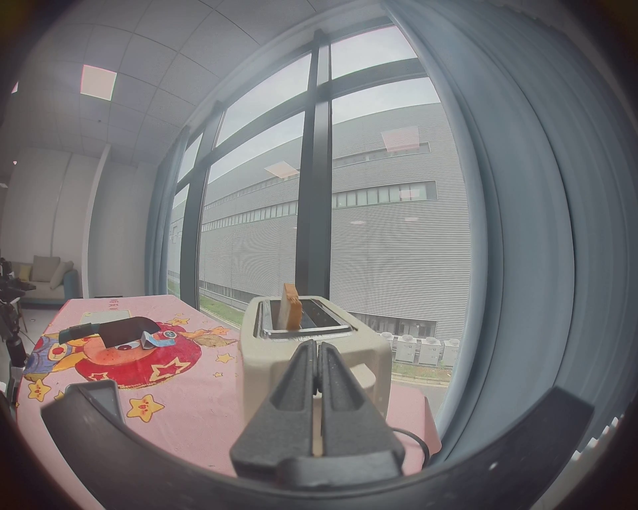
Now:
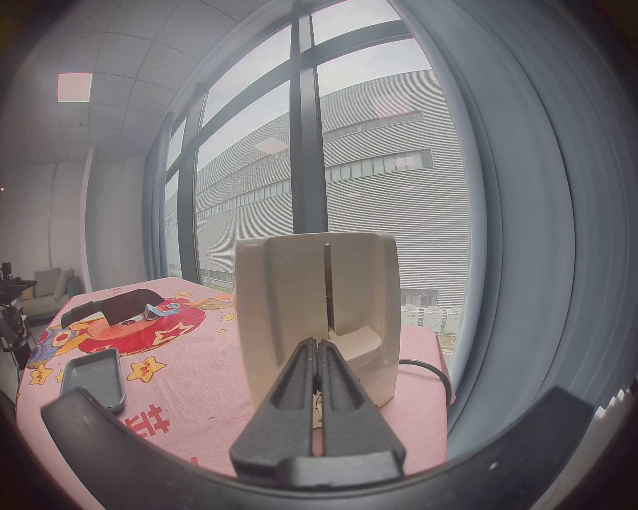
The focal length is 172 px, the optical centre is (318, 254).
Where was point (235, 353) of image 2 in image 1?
[231, 403]
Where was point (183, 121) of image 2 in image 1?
[199, 136]
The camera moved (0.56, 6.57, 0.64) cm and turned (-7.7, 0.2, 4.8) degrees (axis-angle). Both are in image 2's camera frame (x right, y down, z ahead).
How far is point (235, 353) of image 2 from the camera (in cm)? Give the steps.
Match in image 1: (231, 403)
Lens distortion: too large to triangulate
Depth by eye ≈ 21.3 cm
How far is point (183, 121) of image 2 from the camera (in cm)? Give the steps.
Match in image 1: (199, 136)
Lens distortion: too large to triangulate
Depth by eye ≈ 157.0 cm
